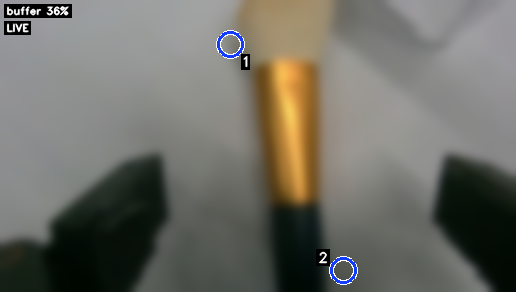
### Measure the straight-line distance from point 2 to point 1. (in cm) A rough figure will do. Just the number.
9

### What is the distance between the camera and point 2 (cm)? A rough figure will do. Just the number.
11

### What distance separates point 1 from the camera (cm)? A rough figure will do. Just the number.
12

